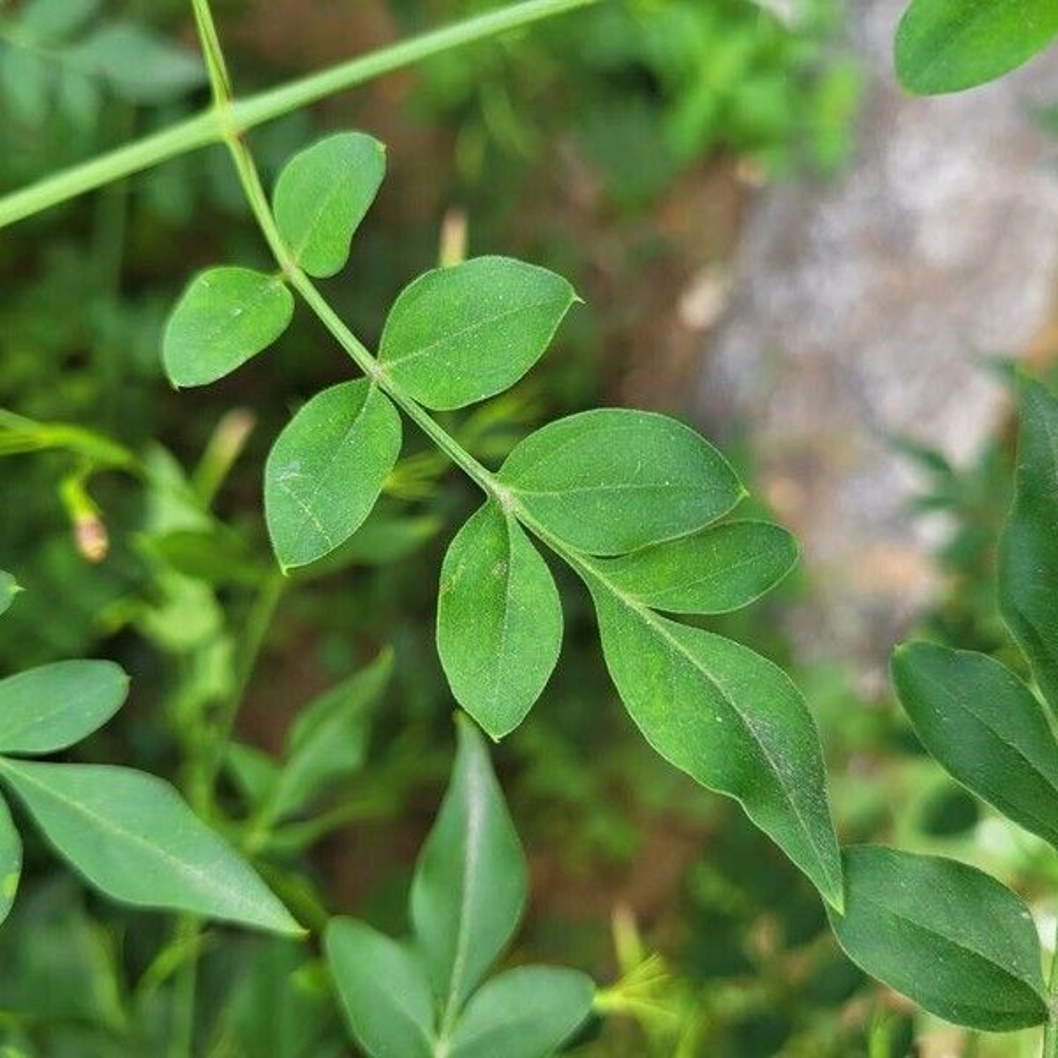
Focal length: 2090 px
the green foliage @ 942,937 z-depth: 17.0 cm.
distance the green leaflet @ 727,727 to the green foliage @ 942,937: 2.6 cm.
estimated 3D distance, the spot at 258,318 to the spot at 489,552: 2.8 cm.
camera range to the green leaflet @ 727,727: 16.4 cm.
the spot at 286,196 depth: 17.7 cm.
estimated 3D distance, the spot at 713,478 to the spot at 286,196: 4.4 cm.
